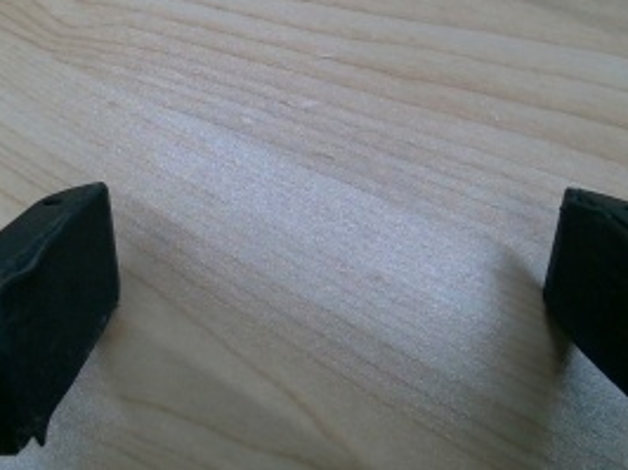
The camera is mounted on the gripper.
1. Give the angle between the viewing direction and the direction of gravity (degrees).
22°.
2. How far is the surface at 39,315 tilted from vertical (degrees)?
5°.
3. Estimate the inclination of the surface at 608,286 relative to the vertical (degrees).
8°.
